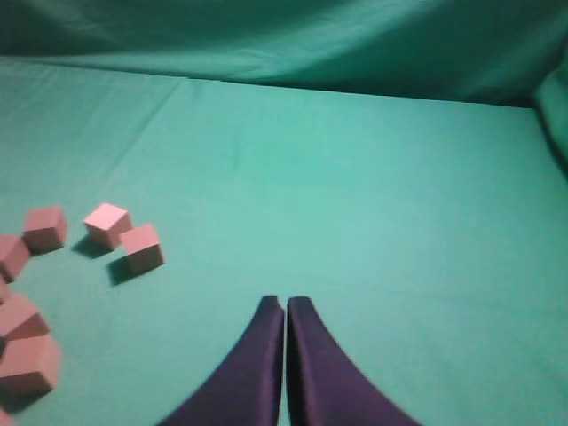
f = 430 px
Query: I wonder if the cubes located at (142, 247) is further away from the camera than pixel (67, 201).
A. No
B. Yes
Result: A
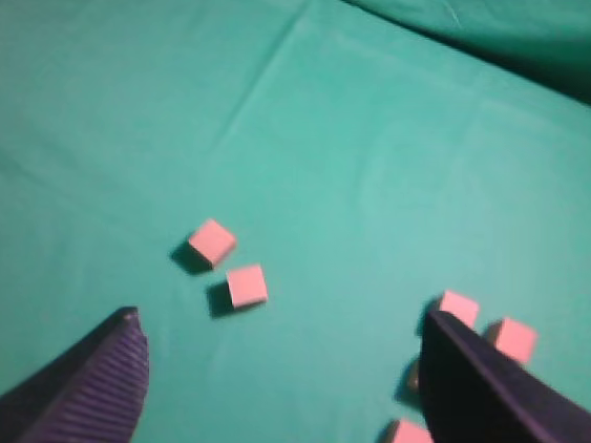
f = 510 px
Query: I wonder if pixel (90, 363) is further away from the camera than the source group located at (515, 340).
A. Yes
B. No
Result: B
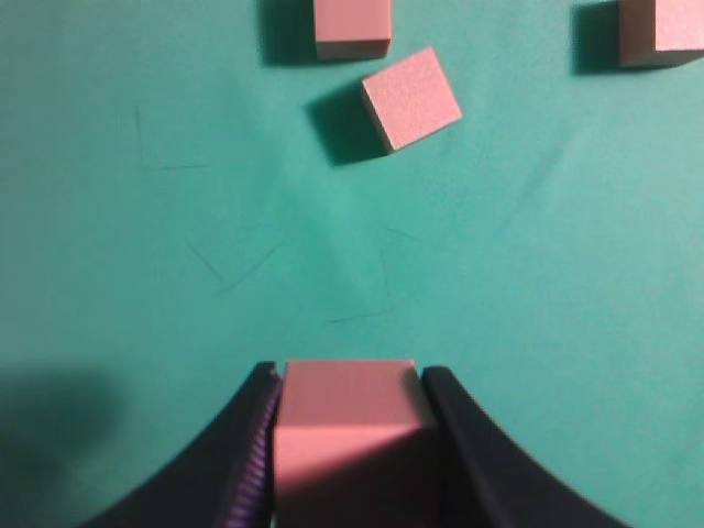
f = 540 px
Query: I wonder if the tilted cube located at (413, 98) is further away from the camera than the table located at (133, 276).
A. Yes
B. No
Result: B
